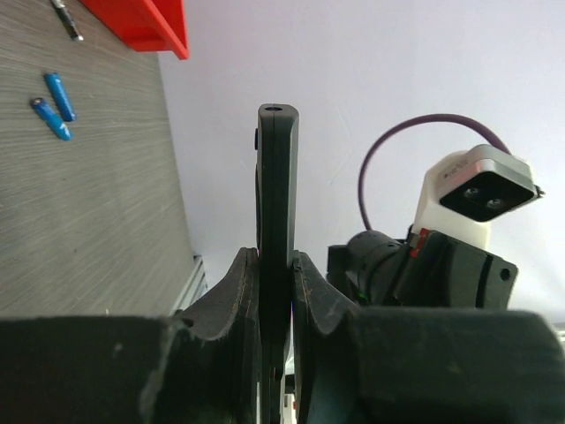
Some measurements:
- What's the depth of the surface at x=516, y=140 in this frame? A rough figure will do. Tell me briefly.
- The surface at x=516, y=140 appears at a camera distance of 73 centimeters.
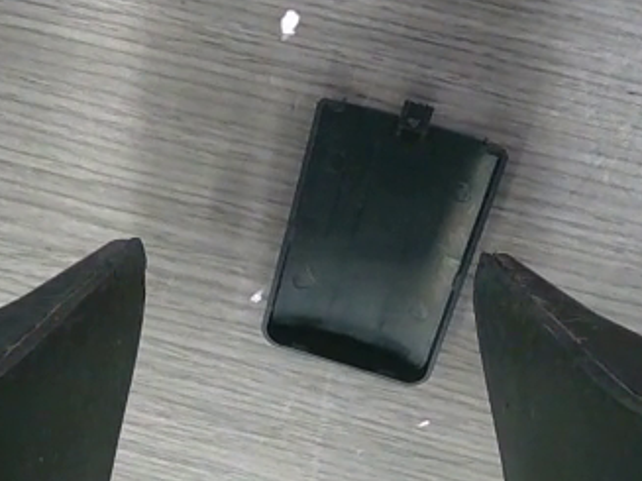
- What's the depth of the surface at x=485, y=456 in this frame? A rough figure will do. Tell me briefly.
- The surface at x=485, y=456 appears at a camera distance of 18 centimeters.
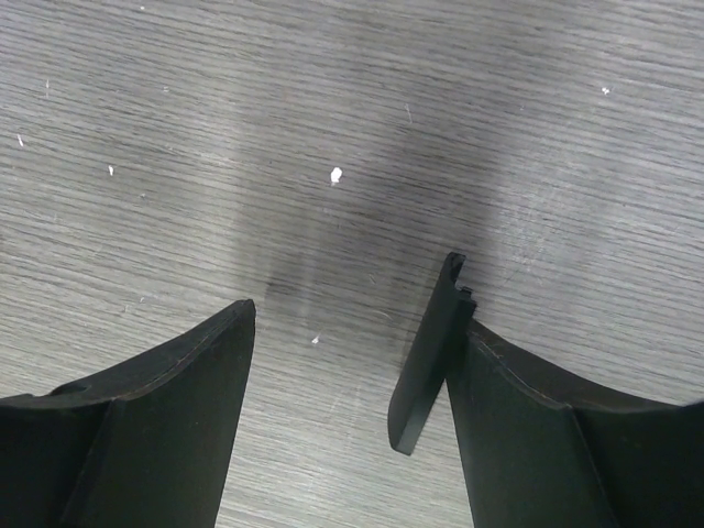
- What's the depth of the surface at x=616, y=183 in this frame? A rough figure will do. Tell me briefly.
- The surface at x=616, y=183 appears at a camera distance of 13 centimeters.
